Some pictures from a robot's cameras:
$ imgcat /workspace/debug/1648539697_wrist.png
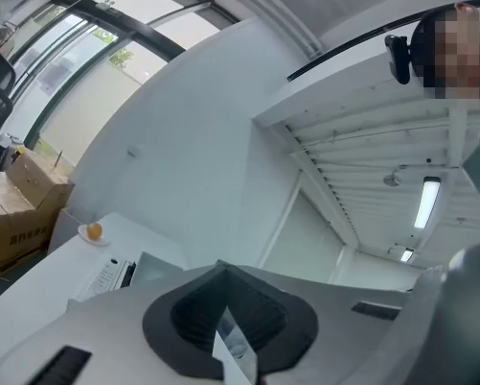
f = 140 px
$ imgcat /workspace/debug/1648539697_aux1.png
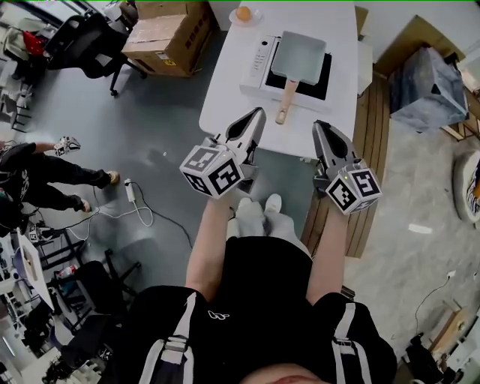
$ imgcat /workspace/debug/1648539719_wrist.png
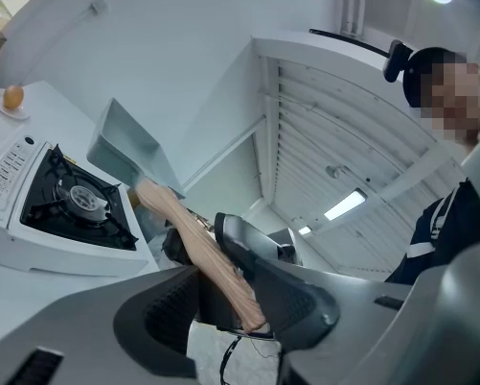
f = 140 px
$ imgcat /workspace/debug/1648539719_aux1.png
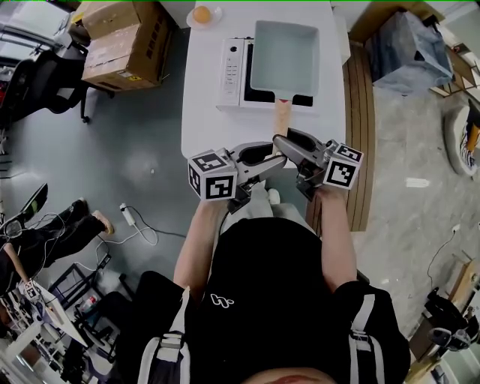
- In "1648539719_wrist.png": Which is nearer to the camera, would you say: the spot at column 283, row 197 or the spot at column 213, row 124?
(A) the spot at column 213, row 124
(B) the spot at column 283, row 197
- (A) the spot at column 213, row 124
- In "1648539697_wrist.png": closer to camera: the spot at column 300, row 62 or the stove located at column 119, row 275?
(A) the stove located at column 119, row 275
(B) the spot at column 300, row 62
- (A) the stove located at column 119, row 275
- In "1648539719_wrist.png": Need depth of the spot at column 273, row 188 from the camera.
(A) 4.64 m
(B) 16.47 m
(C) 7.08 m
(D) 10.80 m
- (A) 4.64 m
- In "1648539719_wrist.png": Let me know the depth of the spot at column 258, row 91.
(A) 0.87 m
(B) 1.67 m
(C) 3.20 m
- (B) 1.67 m
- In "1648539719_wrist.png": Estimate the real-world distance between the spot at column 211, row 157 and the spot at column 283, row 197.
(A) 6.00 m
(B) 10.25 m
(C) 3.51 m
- (C) 3.51 m
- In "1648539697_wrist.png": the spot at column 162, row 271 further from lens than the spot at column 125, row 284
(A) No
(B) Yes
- (B) Yes
